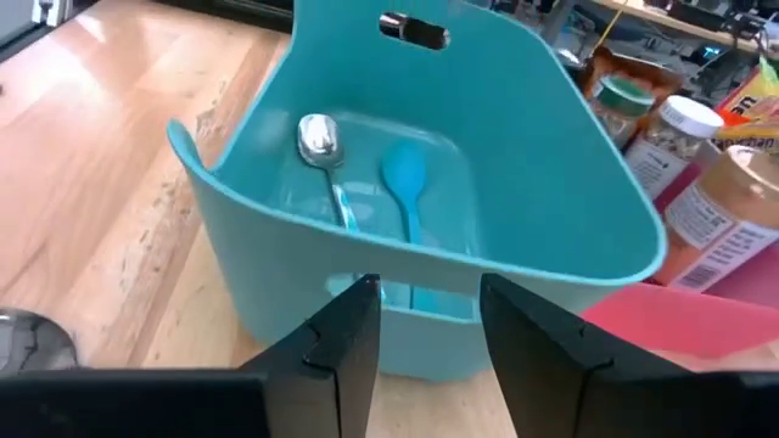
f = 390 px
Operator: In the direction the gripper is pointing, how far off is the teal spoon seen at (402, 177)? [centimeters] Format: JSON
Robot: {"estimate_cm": 22.0}
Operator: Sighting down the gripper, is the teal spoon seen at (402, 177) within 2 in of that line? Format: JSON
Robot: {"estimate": true}
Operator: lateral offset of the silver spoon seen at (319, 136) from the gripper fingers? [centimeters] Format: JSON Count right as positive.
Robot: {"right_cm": -7.0}
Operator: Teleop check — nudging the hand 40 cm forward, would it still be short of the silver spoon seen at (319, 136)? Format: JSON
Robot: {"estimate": false}
